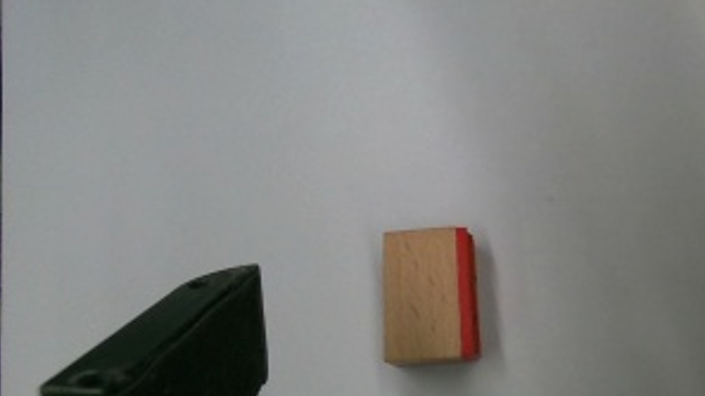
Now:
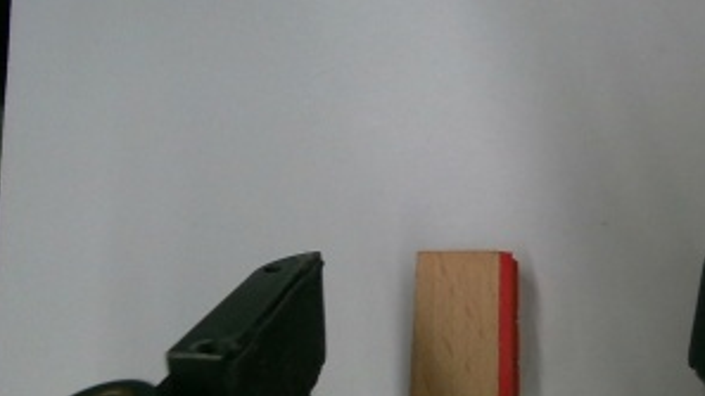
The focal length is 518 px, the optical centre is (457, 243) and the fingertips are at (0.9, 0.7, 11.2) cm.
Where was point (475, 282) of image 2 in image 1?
[435, 255]
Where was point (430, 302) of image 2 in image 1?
[397, 275]
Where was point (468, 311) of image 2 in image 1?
[431, 280]
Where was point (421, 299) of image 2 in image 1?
[389, 273]
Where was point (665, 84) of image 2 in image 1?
[595, 75]
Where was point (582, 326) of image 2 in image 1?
[535, 288]
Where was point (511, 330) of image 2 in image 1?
[470, 294]
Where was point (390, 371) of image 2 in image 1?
[367, 339]
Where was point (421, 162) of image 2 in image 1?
[383, 157]
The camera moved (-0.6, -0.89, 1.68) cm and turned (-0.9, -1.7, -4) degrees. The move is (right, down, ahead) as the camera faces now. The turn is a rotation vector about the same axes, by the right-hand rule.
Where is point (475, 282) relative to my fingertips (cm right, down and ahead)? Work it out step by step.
In image 1: (435, 255)
Lens distortion: small
Without the rotation = (435, 255) rotated by (0.9, 1.7, 4) degrees = (450, 246)
Disparity in y = 246 - 282 = -36 px
Pixels from centre = 246 - 243 = 3 px
Depth = (focal length · move down - pixels from centre · move ahead) / disparity = (518 · (-0.89) - 3 · 1.68) / (-36) = (-461.02 - 5.04) / (-36) = -466.06 / (-36) = 12.9 cm
Right of the camera = (x - centre x) · depth / focal length = (475 - 457) · 12.9 / 518 = 0.4 cm
Down from the camera = (y - centre y) · depth / focal length = (282 - 243) · 12.9 / 518 = 1.0 cm
Offset = (right, down, depth) - fingertips = (0.4, 1.0, 12.9) - (0.9, 0.7, 11.2) = (-0.5, 0.3, 1.7) cm
Between the fingers? maybe
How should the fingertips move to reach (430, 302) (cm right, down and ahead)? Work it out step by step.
In image 1: (397, 275)
Lens distortion: small
Without the rotation = (397, 275) rotated by (0.9, 1.7, 4) degrees = (411, 263)
Disparity in y = 263 - 302 = -39 px
Pixels from centre = 263 - 243 = 20 px
Depth = (focal length · move down - pixels from centre · move ahead) / disparity = (518 · (-0.89) - 20 · 1.68) / (-39) = (-461.02 - 33.6) / (-39) = -494.62 / (-39) = 12.7 cm
Right of the camera = (x - centre x) · depth / focal length = (430 - 457) · 12.7 / 518 = -0.7 cm
Down from the camera = (y - centre y) · depth / focal length = (302 - 243) · 12.7 / 518 = 1.4 cm
Offset = (right, down, depth) - fingertips = (-0.7, 1.4, 12.7) - (0.9, 0.7, 11.2) = (-1.6, 0.7, 1.5) cm
Between the fingers? maybe
